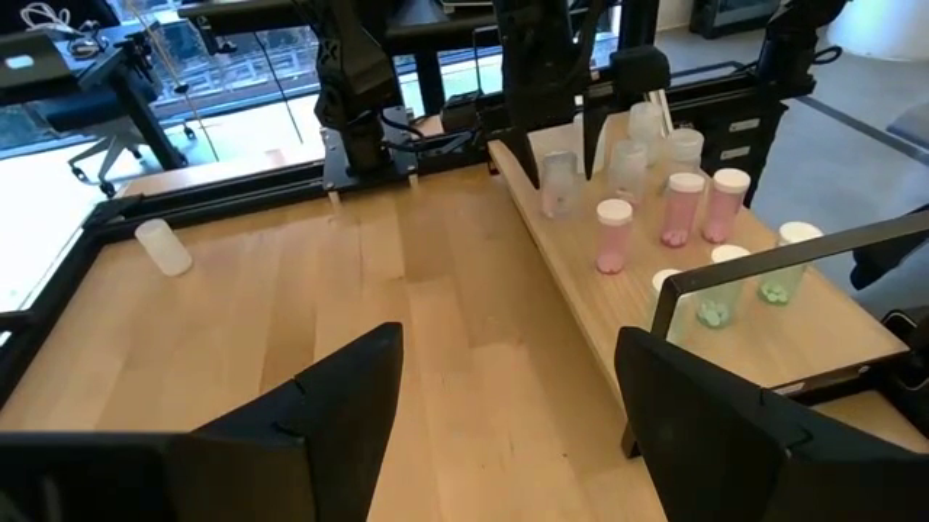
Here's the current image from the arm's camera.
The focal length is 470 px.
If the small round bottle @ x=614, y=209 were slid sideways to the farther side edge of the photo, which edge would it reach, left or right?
left
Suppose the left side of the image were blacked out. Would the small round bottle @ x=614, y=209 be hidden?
no
